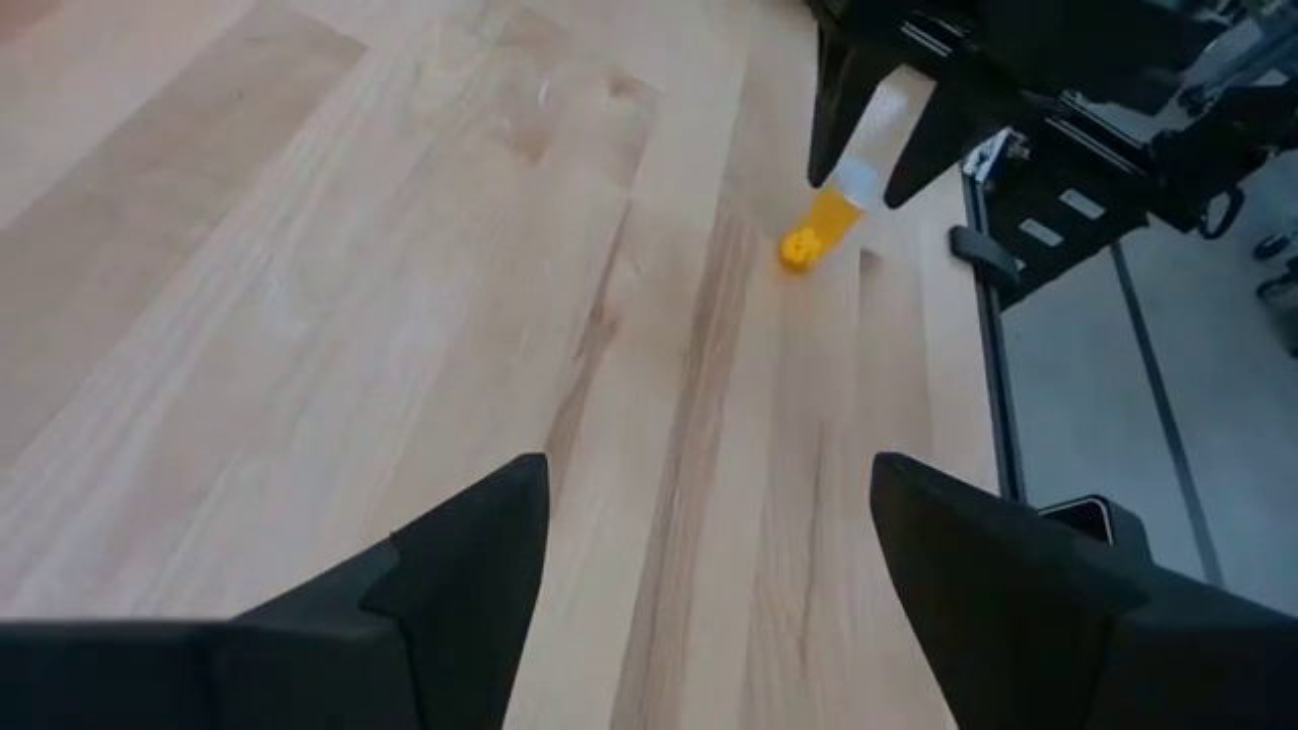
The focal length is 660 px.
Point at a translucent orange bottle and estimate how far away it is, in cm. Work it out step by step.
Pixel: (848, 193)
Edge pixels: (795, 268), (869, 166)
Size in pixels = sqrt((869 - 795)^2 + (268 - 166)^2) = 126 px
True size ≈ 6.3 cm
Depth = focal length * true size / size in pixels = 660 * 6.3 / 126 = 33.0 cm
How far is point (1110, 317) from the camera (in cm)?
223.9
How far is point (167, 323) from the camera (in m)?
0.214
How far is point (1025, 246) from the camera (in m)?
0.654
